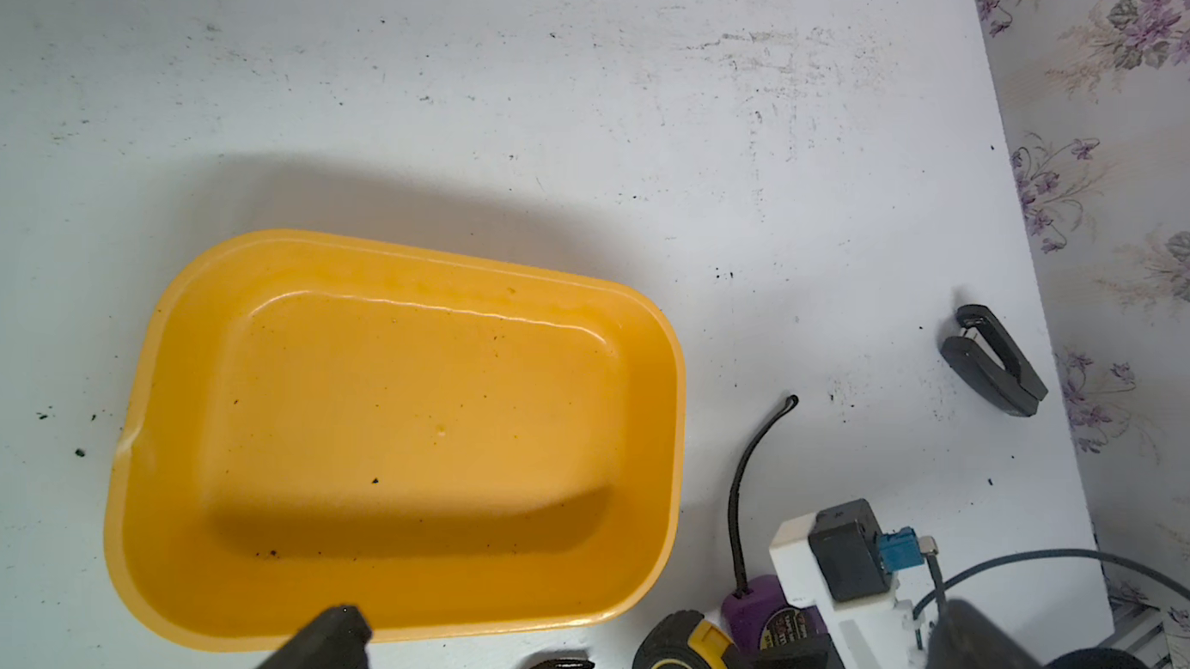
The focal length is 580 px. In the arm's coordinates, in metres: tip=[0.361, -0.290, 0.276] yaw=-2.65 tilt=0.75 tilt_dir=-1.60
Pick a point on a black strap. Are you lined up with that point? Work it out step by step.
Black strap: at (558, 665)
Going straight down, the gripper lands at: (455, 469)
Error right in the image: about 0.062 m
Error up in the image: about -0.108 m
Image right, in the arm's axes = (cos(yaw), sin(yaw)) = (cos(-2.65), sin(-2.65)) = (-0.882, -0.472)
Image up, in the arm's axes = (-sin(yaw), cos(yaw)) = (0.472, -0.882)
Move = error right * image right + error up * image up = 0.062 * (-0.882, -0.472) + (-0.108) * (0.472, -0.882) = (-0.106, 0.066) m
Target = tip + move = (0.361, -0.290) + (-0.106, 0.066) = (0.255, -0.224) m
Distance to move = sqrt((-0.106)^2 + 0.066^2) = 0.125 m
Lined up (within 0.02 m)? 0.125 >= 0.02, so no
